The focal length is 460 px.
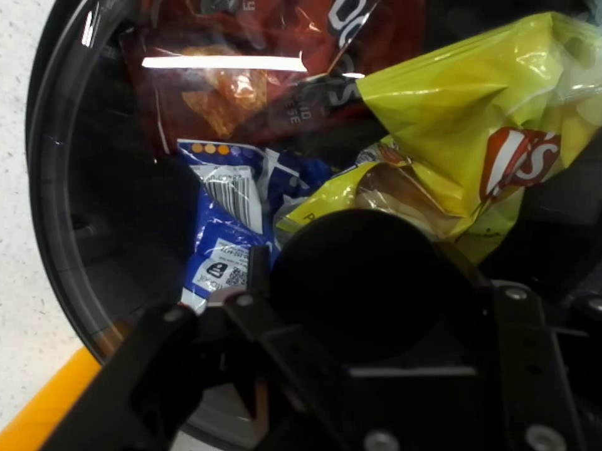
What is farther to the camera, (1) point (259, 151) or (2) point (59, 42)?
(1) point (259, 151)

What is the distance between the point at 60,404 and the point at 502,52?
0.28 metres

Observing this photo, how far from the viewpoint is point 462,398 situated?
8.8cm

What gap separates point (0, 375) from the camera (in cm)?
31.9

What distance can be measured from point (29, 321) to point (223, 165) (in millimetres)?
190

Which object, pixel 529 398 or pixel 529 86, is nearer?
pixel 529 398

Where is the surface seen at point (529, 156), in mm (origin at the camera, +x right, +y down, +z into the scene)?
(98, -30, 206)

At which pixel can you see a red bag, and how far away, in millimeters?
(263,88), 227 millimeters

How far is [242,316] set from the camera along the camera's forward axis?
112mm

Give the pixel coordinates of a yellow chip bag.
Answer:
[464, 106]

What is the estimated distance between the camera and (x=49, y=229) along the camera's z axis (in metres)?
0.21

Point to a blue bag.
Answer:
(229, 215)

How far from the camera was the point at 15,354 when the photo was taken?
31.3 centimetres

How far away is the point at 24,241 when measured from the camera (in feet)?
0.93

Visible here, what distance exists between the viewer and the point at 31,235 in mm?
282

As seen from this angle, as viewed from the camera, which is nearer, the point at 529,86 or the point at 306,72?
the point at 529,86

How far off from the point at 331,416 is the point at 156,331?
0.05 metres

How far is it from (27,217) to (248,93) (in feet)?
0.55

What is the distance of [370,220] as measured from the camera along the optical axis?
15.0cm

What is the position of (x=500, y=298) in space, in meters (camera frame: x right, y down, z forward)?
(0.048, 0.018, 0.116)
